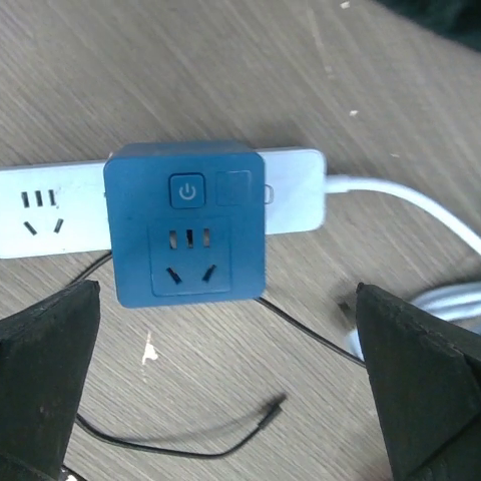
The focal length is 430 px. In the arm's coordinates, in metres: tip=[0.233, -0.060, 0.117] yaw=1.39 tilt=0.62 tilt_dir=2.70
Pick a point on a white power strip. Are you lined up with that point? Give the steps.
White power strip: pixel (40, 200)
Spot straight below the gripper: (217, 274)
Offset right in the image: about -0.077 m
Offset up in the image: about 0.021 m
Image right, in the arm's axes = (cos(yaw), sin(yaw)) = (cos(1.39), sin(1.39)) = (0.180, 0.984)
Image up, in the arm's axes = (-sin(yaw), cos(yaw)) = (-0.984, 0.180)
Move = offset right * image right + offset up * image up = -0.077 * (0.180, 0.984) + 0.021 * (-0.984, 0.180) = (-0.035, -0.072) m
Target = tip + move = (0.233, -0.060) + (-0.035, -0.072) = (0.198, -0.132) m
Distance to move = sqrt((-0.035)^2 + (-0.072)^2) = 0.080 m
Lined up (within 0.02 m)? 0.080 >= 0.02, so no
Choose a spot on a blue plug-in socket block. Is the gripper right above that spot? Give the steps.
Blue plug-in socket block: pixel (184, 187)
Spot straight below the gripper: (217, 274)
Offset right in the image: about -0.011 m
Offset up in the image: about 0.035 m
Image right, in the arm's axes = (cos(yaw), sin(yaw)) = (cos(1.39), sin(1.39)) = (0.180, 0.984)
Image up, in the arm's axes = (-sin(yaw), cos(yaw)) = (-0.984, 0.180)
Move = offset right * image right + offset up * image up = -0.011 * (0.180, 0.984) + 0.035 * (-0.984, 0.180) = (-0.036, -0.005) m
Target = tip + move = (0.233, -0.060) + (-0.036, -0.005) = (0.197, -0.065) m
Distance to move = sqrt((-0.036)^2 + (-0.005)^2) = 0.036 m
Lined up (within 0.02 m)? 0.036 >= 0.02, so no
